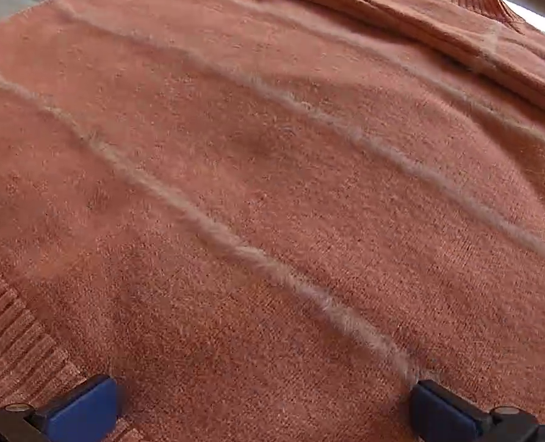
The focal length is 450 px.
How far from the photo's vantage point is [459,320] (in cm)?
16.3

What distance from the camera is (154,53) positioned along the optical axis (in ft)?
0.90

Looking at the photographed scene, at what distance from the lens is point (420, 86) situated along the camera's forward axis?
264 mm

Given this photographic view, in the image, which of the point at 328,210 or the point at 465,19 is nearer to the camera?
the point at 328,210

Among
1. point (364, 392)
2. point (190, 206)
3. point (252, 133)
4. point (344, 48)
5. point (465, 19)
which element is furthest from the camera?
point (465, 19)

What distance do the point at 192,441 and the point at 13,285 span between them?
0.10 metres

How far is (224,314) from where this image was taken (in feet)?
0.53

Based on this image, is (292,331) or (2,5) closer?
(292,331)

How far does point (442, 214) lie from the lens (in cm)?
20.0

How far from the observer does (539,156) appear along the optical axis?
23.2 centimetres

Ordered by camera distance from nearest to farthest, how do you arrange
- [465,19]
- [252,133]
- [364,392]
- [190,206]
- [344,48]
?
[364,392]
[190,206]
[252,133]
[344,48]
[465,19]

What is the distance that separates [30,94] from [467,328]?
0.27 m

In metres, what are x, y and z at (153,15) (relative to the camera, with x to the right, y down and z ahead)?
(-0.089, -0.159, 0.316)

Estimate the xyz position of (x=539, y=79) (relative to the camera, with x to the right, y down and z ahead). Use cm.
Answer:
(18.5, -10.4, 26.8)

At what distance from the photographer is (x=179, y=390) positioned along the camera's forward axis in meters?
0.14

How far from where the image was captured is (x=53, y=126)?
22.6cm

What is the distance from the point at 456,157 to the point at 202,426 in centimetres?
18.0

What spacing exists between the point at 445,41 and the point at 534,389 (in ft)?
0.81

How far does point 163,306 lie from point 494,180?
0.571ft

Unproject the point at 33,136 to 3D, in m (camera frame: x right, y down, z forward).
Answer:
(-0.128, -0.049, 0.220)

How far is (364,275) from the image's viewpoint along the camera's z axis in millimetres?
175

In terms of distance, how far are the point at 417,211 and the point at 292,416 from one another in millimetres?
109
